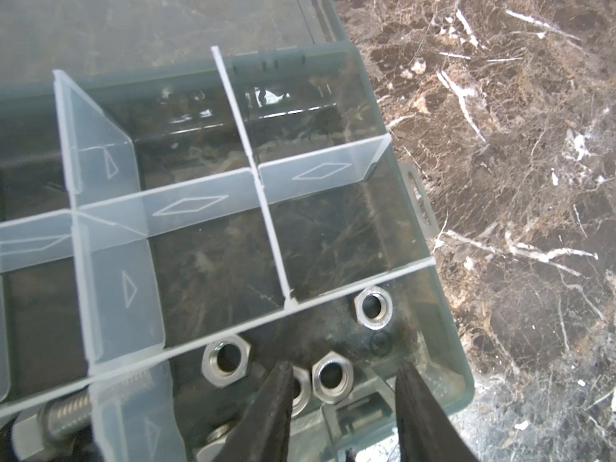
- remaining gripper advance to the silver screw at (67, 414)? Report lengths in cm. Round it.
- roughly 1 cm
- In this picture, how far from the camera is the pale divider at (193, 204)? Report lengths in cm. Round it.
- roughly 14 cm
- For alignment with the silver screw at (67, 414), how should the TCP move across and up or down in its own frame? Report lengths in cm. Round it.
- left: 13 cm, down: 4 cm
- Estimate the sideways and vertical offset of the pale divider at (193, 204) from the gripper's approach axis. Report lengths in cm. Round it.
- left: 8 cm, up: 4 cm
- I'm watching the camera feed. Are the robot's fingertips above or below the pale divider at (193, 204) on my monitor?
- below
